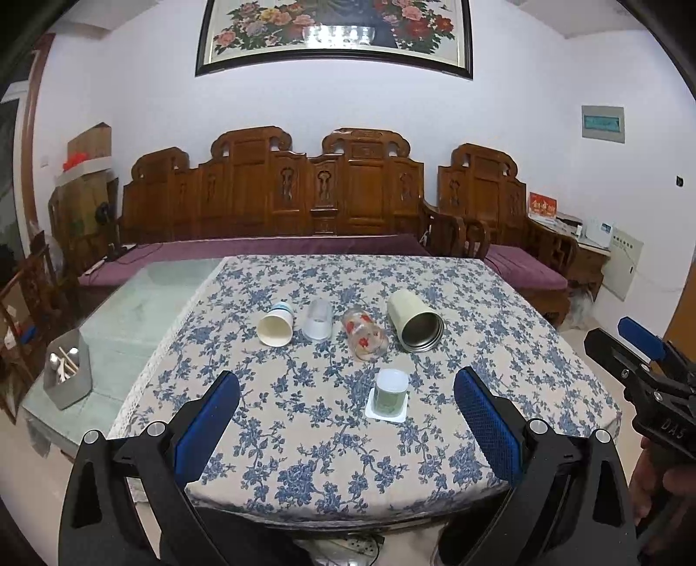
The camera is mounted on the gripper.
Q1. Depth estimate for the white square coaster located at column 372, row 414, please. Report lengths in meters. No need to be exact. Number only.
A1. 0.38

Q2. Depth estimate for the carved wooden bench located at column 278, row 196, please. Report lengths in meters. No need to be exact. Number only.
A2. 1.47

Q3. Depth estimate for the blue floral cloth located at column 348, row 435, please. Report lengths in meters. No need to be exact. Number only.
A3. 0.34

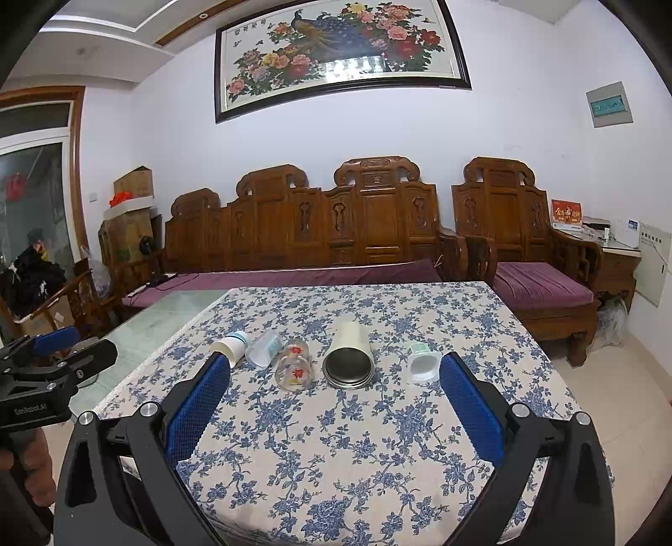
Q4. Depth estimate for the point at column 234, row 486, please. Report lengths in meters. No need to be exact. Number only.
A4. 0.26

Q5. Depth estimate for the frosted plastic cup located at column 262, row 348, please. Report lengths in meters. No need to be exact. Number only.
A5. 0.51

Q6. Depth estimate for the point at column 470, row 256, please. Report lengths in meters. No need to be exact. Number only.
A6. 1.05

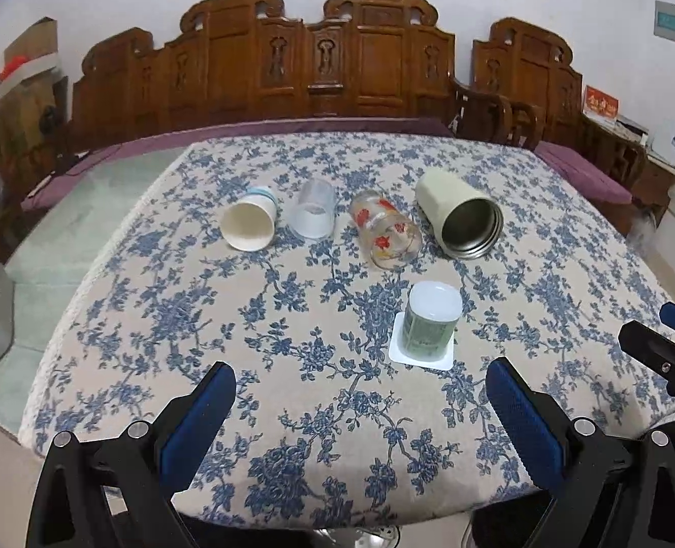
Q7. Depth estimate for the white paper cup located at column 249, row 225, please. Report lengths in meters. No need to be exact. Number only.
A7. 0.39

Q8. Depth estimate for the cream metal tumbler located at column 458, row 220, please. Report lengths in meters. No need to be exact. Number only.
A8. 0.40

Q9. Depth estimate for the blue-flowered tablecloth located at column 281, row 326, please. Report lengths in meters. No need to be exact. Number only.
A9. 0.31

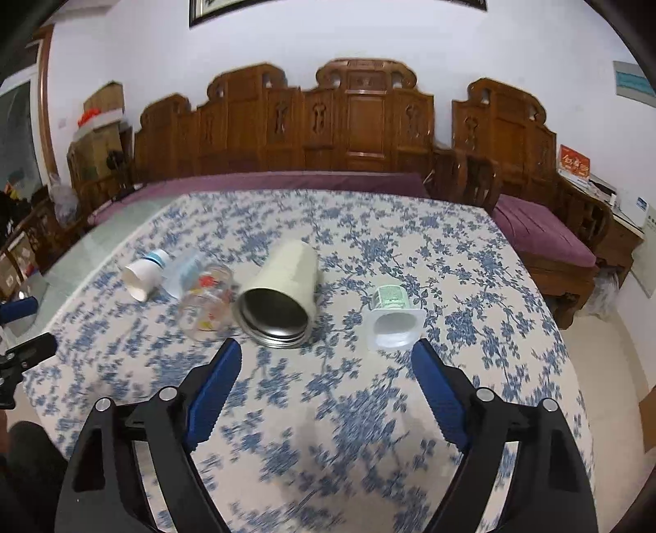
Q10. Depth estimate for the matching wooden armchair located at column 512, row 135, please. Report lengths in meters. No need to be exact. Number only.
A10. 0.93

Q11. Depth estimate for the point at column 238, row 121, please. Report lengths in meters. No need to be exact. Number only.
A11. 1.22

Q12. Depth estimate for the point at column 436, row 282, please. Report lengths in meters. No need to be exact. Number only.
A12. 0.38

